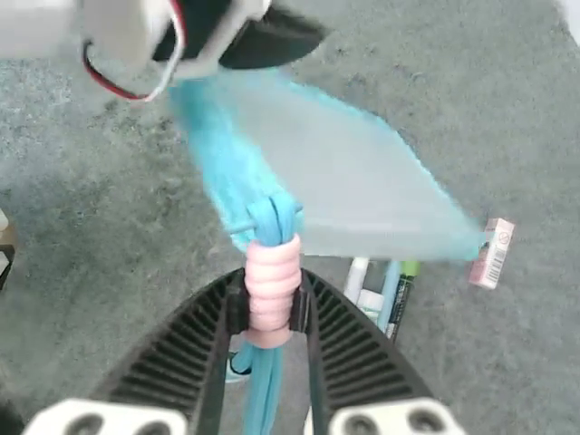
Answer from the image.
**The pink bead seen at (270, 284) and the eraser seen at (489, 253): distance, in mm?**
Approx. 298 mm.

